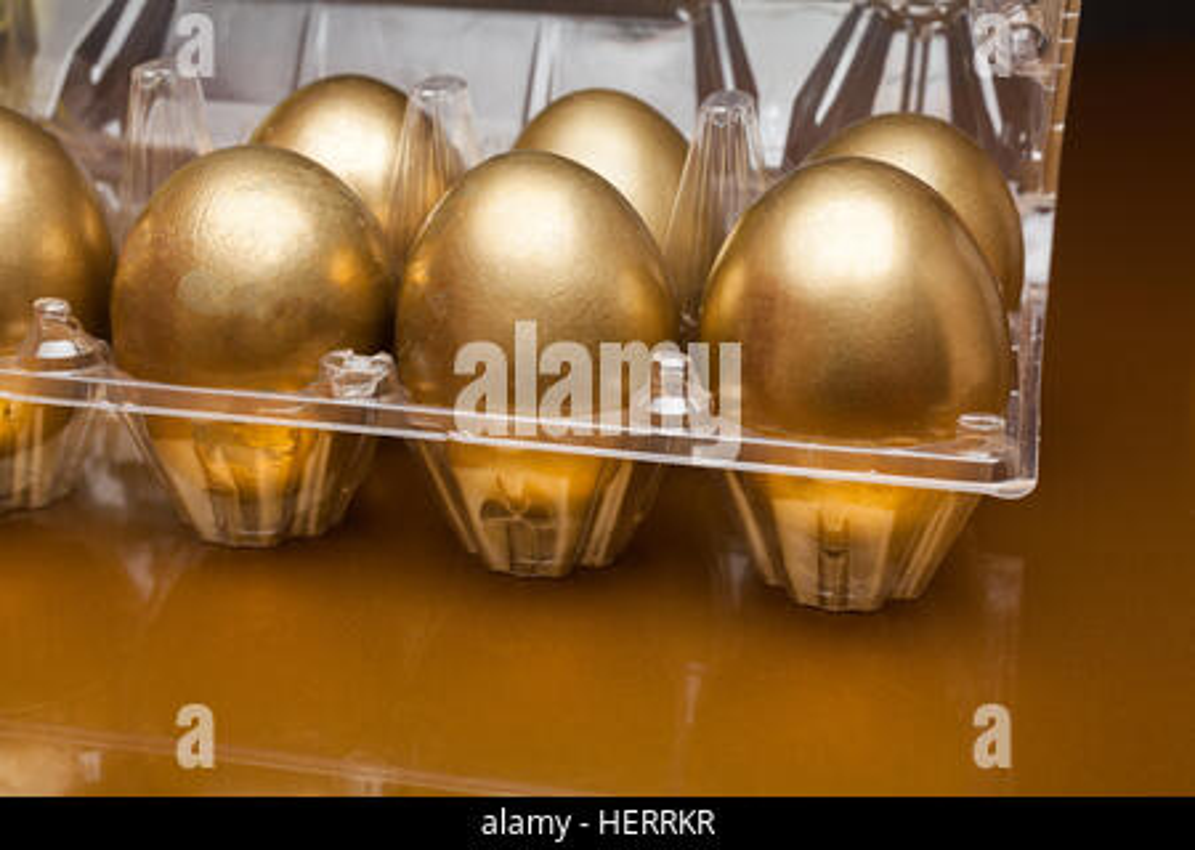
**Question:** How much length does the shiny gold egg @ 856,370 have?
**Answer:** About 62 mm, I think.

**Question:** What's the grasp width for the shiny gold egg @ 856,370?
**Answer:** Around 43 mm across.

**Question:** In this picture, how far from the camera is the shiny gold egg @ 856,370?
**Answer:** Roughly 419 mm.

